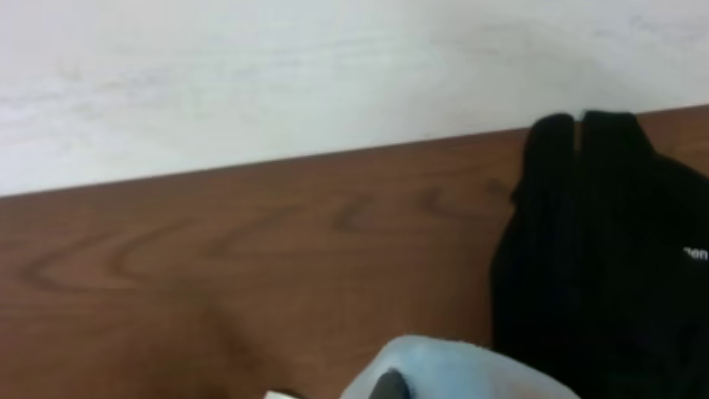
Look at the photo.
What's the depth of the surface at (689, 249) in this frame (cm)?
Depth: 51.2 centimeters.
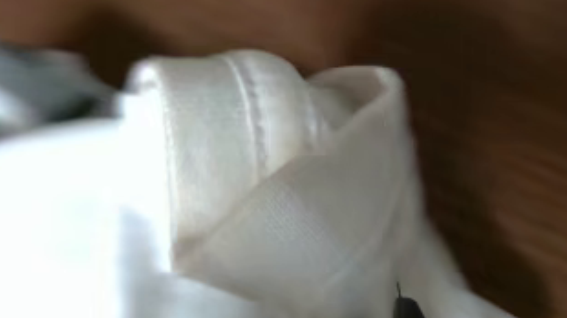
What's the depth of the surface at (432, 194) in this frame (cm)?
Depth: 19.0 centimeters.
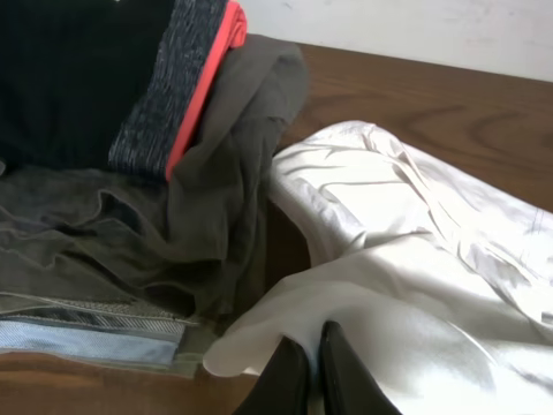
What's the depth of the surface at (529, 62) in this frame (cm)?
Depth: 45.4 centimeters.
